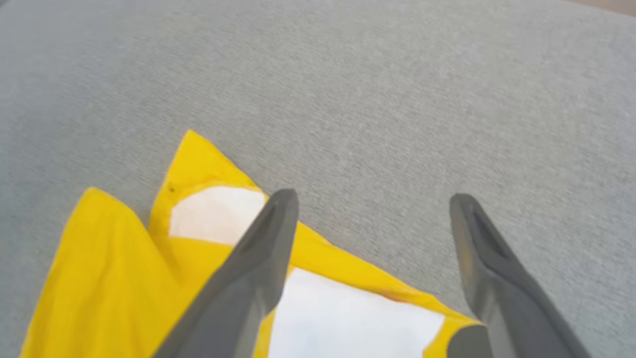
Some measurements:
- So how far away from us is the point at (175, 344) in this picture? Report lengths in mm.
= 67
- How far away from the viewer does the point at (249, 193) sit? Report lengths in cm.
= 24.3
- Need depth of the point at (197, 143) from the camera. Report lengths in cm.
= 26.0
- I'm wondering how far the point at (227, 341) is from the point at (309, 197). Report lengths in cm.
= 18.1
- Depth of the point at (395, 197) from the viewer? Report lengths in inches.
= 9.3
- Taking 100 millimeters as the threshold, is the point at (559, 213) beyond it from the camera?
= Yes.
